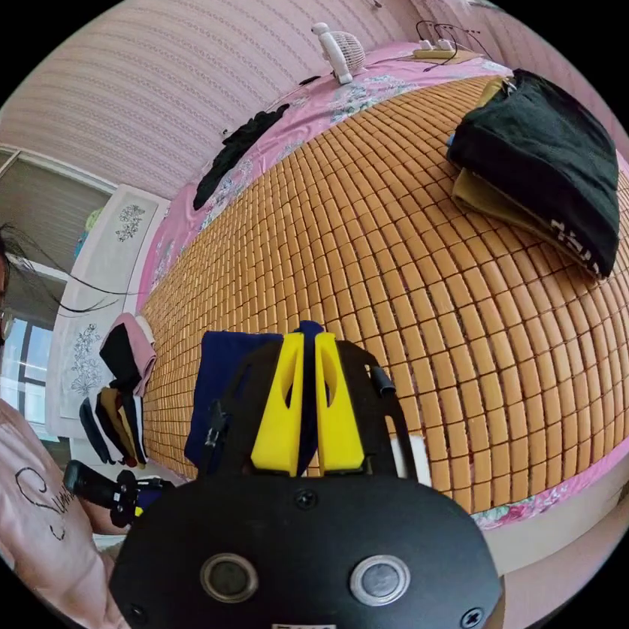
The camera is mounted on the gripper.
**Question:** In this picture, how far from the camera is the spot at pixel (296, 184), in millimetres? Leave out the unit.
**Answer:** 474

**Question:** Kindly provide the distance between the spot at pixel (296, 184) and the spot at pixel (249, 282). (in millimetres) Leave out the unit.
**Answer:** 273

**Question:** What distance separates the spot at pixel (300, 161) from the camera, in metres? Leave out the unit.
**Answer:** 0.506

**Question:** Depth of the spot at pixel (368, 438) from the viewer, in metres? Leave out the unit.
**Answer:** 0.061

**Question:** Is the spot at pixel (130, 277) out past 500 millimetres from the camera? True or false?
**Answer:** True.

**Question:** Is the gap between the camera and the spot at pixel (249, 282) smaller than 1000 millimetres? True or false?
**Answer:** True.

